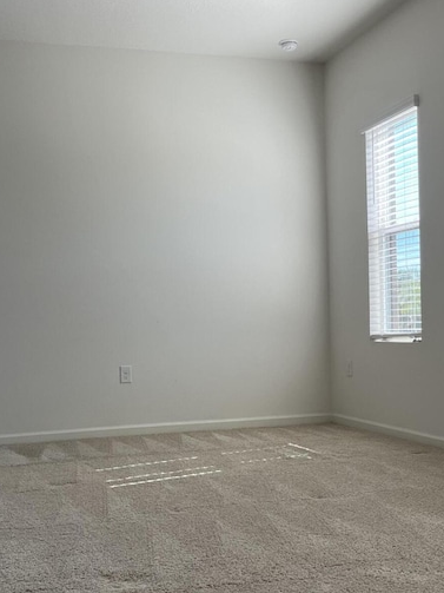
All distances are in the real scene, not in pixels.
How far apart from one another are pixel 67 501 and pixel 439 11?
3235 millimetres

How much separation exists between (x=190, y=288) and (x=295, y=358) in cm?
94

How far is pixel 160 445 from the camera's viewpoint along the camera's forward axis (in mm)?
4101

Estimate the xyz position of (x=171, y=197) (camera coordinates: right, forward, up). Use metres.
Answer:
(-0.35, 4.73, 0.68)

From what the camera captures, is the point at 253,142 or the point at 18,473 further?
the point at 253,142

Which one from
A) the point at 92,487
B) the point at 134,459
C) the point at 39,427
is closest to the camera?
the point at 92,487

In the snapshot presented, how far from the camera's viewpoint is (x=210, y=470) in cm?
335

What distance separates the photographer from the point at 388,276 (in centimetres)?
440

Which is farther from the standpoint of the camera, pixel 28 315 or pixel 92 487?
pixel 28 315

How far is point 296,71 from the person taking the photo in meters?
5.10

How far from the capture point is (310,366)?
16.4ft

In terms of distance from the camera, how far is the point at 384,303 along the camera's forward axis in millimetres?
4455

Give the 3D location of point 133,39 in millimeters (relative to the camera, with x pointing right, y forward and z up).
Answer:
(-585, 4531, 1687)

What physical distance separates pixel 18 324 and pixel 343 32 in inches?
113

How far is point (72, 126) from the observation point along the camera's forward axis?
179 inches

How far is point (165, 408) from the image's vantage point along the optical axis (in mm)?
4626

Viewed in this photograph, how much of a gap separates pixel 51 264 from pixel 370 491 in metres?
2.57

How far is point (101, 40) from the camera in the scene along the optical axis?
14.8ft

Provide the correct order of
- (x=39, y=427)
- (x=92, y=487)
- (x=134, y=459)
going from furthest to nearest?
(x=39, y=427), (x=134, y=459), (x=92, y=487)

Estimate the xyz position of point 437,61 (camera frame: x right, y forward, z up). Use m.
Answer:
(1.19, 3.89, 1.30)

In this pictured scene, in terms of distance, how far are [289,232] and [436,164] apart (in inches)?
53.8

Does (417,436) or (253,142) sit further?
(253,142)

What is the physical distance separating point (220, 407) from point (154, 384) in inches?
19.9
